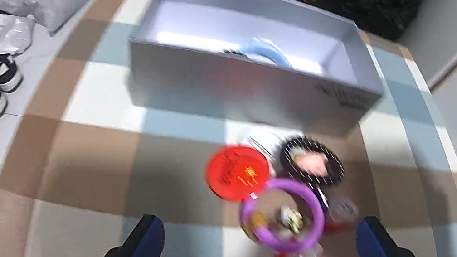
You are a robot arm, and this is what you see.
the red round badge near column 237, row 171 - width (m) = 0.043
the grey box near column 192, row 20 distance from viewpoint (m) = 0.235
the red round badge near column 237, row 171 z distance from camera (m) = 0.184
